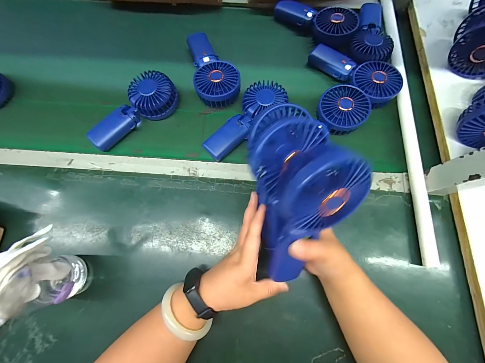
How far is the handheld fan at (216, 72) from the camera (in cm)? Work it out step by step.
Endpoints: (203, 33), (215, 108)
Real size ≈ 15.4 cm
Size in the image = √((215 − 203)² + (108 − 33)²) = 76 px
Focal length ≈ 210 px
Depth = focal length × real size ÷ size in the image = 210 × 15.4 ÷ 76 = 42.6 cm
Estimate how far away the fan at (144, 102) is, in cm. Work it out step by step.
Endpoints: (89, 140), (172, 82)
Real size ≈ 19.6 cm
Size in the image = √((172 − 89)² + (140 − 82)²) = 101 px
Depth = focal length × real size ÷ size in the image = 210 × 19.6 ÷ 101 = 40.8 cm
